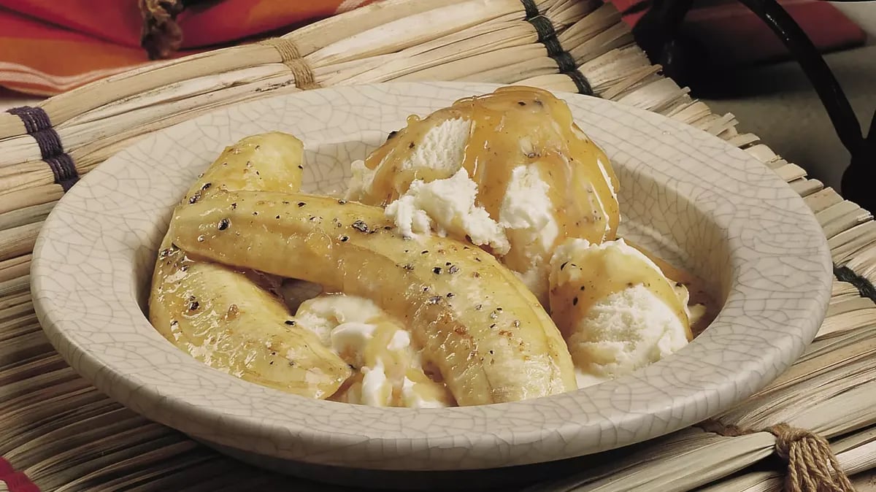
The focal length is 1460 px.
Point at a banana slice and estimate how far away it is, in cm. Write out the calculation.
Position in the image: (400, 282)
Opposite edges: (183, 206), (572, 367)
Span in pixels = √((572 − 183)² + (367 − 206)²) = 421 px
Real span ≈ 11.8 cm
Depth = focal length × real span / span in pixels = 1460 × 11.8 / 421 = 40.9 cm
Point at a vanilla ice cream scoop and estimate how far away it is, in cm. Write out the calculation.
Position in the image: (495, 179)
Opposite edges: (355, 163), (616, 194)
Span in pixels = √((616 − 355)² + (194 − 163)²) = 263 px
Real span ≈ 7.8 cm
Depth = focal length × real span / span in pixels = 1460 × 7.8 / 263 = 43.3 cm
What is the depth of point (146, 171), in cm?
48.2
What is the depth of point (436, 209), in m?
0.42
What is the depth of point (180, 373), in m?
0.37
